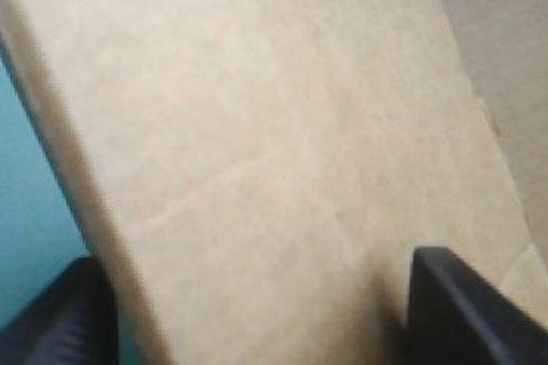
1. What is the separation between the fingertips and the box @ (280, 93) in centimeters? Round it.
3 centimeters
